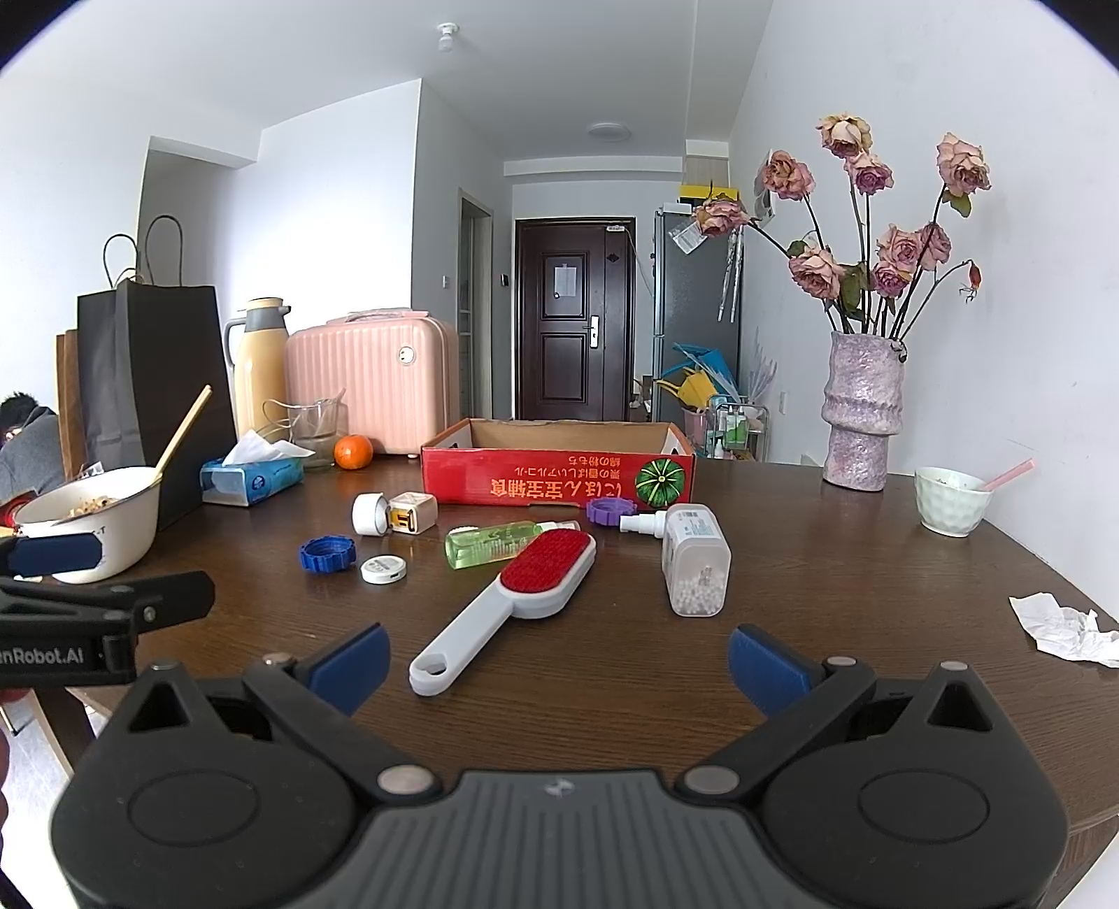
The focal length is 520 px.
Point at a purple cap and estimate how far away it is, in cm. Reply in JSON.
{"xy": [609, 511], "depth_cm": 55.5}
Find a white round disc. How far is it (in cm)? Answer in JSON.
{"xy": [382, 569], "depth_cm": 43.4}
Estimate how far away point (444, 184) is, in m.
3.041
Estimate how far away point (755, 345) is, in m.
2.549
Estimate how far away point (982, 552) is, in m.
0.477
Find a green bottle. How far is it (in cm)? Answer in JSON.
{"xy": [490, 542], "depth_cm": 46.5}
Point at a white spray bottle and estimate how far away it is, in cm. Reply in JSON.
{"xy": [642, 522], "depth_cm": 52.7}
